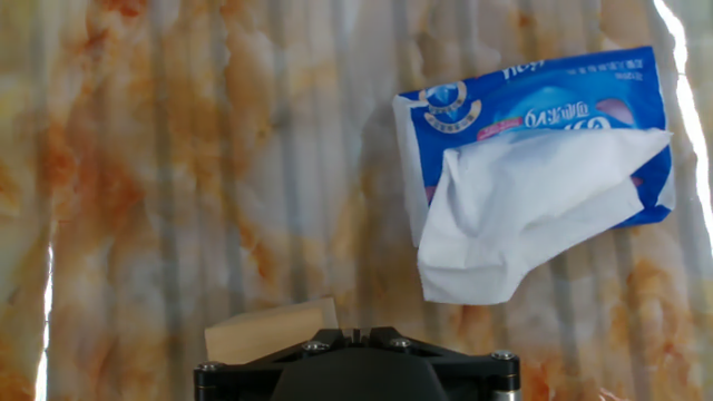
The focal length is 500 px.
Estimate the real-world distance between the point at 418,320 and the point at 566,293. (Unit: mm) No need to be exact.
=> Approx. 92 mm.
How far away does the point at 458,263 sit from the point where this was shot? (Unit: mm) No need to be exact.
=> Approx. 272 mm.
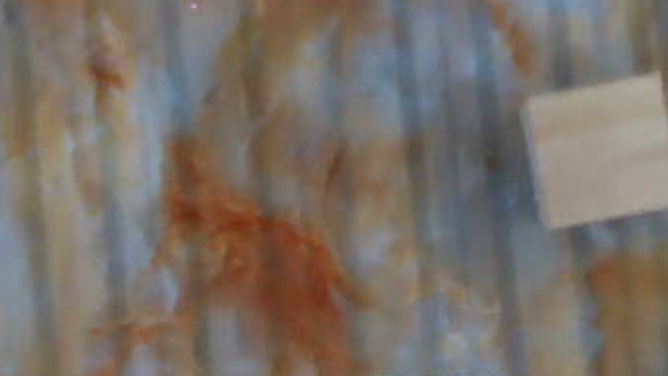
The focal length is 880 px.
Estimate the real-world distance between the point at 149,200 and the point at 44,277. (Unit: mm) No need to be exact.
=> Approx. 68 mm.
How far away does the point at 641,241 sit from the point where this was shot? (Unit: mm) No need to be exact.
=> Approx. 436 mm.
